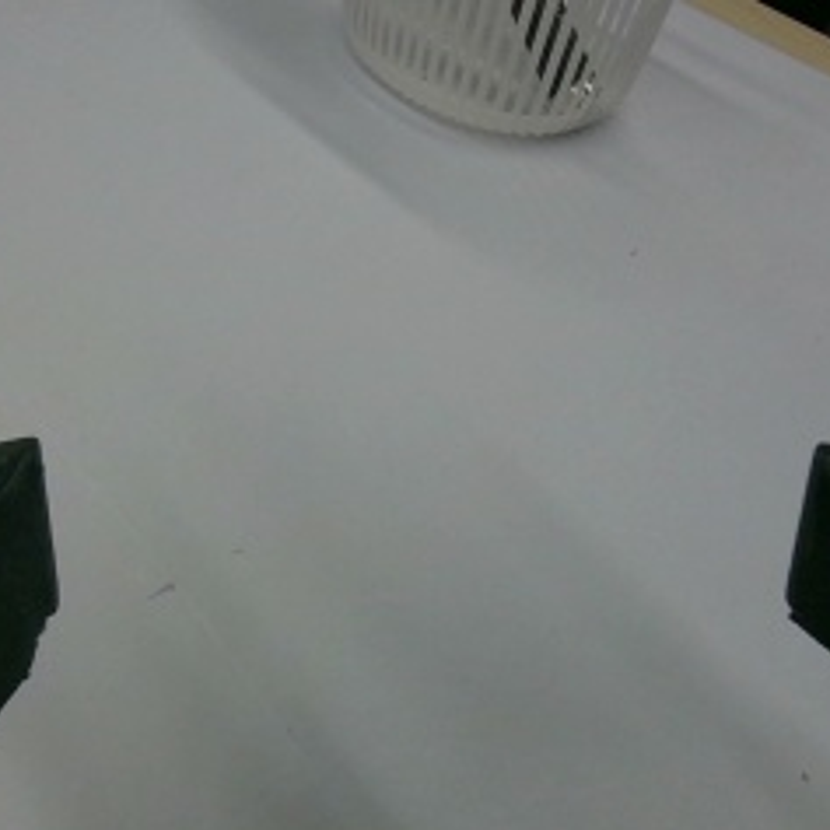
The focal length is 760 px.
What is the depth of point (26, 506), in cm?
7.9
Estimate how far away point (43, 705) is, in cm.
15.4
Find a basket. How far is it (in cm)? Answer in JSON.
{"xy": [520, 64], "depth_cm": 26.5}
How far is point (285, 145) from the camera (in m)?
0.28
